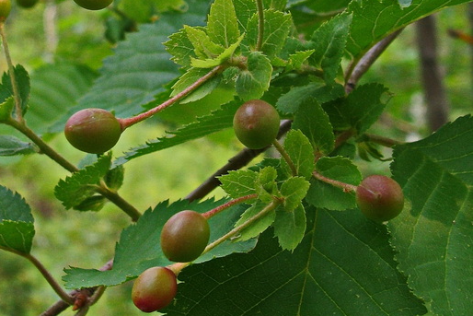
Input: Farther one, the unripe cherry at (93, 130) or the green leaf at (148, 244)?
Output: green leaf
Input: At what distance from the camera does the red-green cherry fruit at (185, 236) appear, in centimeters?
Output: 15.8
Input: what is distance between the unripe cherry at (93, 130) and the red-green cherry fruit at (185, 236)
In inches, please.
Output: 0.9
